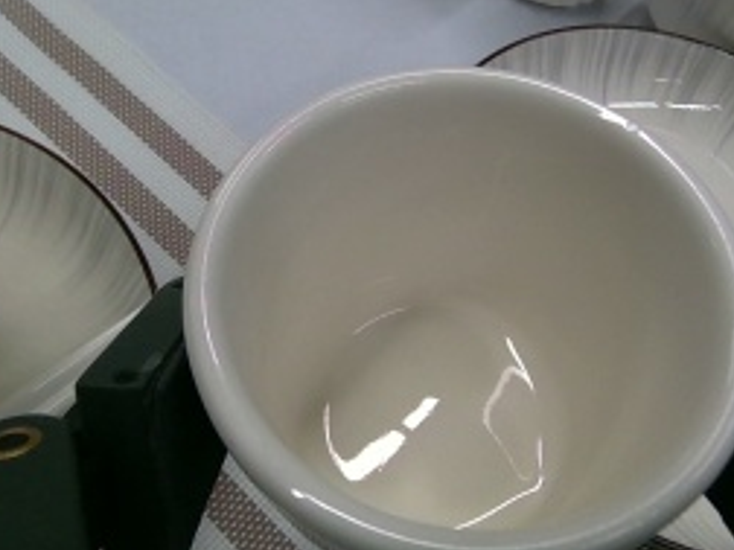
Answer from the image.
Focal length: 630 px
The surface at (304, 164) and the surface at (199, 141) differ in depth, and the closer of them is the surface at (304, 164).
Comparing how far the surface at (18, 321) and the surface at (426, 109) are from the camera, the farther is the surface at (18, 321).
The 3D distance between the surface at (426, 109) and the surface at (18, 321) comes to 14.8cm.
